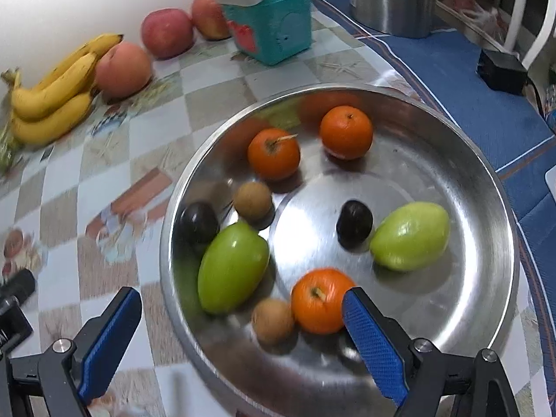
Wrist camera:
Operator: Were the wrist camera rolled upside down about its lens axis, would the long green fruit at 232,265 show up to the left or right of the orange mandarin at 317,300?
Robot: Right.
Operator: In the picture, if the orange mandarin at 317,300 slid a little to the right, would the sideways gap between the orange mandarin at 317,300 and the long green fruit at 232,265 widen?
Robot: Yes.
